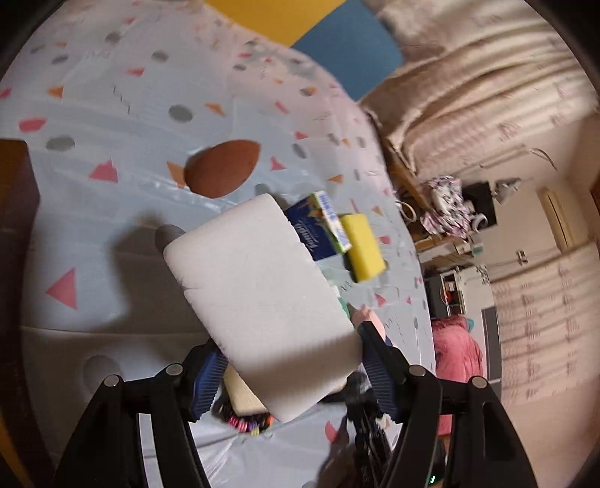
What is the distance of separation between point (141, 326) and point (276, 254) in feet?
0.359

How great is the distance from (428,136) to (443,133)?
94mm

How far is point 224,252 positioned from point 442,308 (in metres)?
2.690

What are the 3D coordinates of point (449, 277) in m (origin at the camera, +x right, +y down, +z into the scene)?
(1.858, 0.175, 2.332)

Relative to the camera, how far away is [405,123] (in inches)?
33.65

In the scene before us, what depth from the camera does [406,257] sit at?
22.19 inches

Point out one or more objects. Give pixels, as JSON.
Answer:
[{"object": "patterned tablecloth", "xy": [94, 233]}]

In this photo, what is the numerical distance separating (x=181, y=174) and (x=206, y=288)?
0.493 feet

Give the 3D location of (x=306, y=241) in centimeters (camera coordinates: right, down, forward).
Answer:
(1.3, -2.5, 26.7)

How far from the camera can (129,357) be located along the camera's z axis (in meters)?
0.112

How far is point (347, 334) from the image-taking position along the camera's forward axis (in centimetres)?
9.7

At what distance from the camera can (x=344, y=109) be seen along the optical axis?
0.458 metres

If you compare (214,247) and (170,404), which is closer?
(170,404)

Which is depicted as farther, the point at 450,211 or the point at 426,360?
the point at 450,211

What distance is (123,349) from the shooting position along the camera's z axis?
111 millimetres

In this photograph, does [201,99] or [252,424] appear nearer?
[252,424]

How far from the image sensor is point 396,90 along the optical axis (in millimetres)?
795

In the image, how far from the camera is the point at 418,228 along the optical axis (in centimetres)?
188.3
